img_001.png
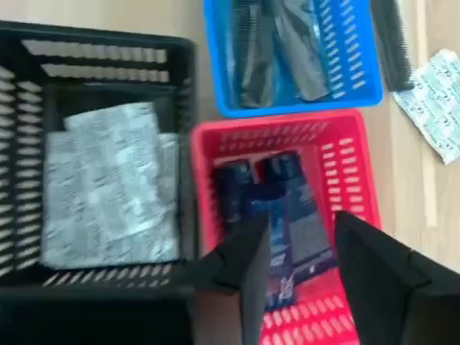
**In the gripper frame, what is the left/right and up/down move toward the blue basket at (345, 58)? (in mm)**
42 mm to the right / 53 mm up

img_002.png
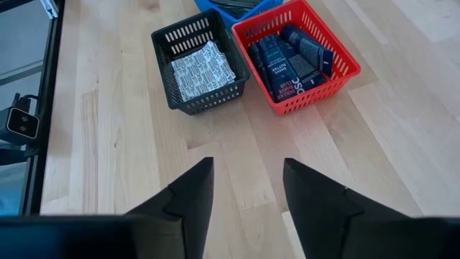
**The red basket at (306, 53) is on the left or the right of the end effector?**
right

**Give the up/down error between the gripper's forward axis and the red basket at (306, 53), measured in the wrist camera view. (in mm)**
41 mm up

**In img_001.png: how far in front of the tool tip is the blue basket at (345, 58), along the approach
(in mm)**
about 159 mm

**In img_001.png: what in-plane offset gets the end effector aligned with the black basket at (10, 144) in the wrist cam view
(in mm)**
162 mm to the left / 8 mm up

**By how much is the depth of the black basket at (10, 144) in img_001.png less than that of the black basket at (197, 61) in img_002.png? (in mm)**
200 mm

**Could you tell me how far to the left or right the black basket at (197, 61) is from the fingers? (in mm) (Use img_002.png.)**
61 mm to the left

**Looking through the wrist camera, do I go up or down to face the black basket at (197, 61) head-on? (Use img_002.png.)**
up

